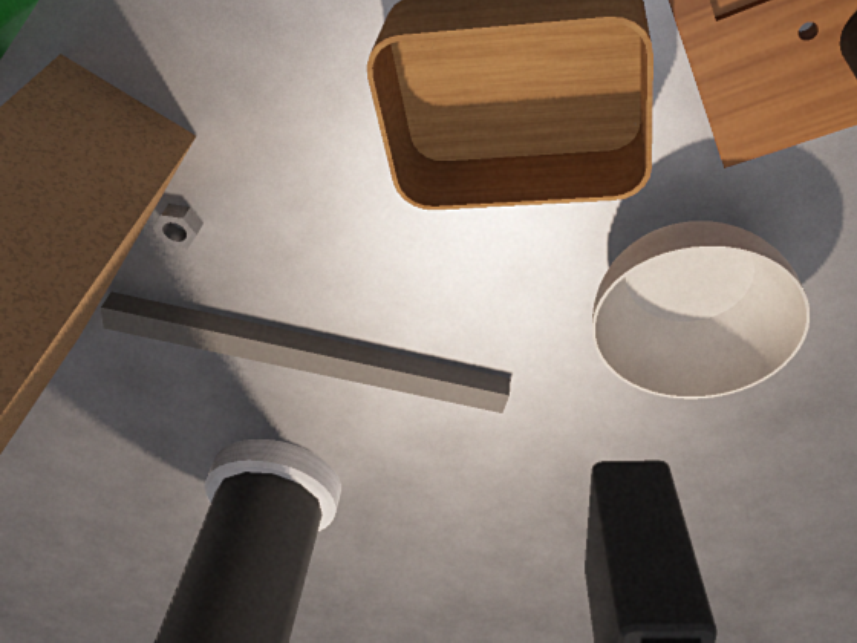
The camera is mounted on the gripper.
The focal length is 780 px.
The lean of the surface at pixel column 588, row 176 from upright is 0°.
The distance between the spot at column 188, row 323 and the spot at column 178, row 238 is 5.8 centimeters.
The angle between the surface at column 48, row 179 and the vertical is 0°.
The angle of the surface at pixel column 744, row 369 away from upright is 8°.
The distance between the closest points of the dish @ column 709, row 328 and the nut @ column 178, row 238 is 20.1 centimeters.
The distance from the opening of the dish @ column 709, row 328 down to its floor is 3.8 centimeters.
